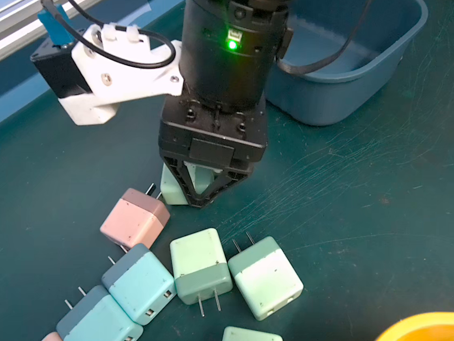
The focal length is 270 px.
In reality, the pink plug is 4.3 cm wide.
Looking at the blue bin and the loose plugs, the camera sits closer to the loose plugs.
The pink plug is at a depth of 22.1 cm.
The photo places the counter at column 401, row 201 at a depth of 23.4 cm.
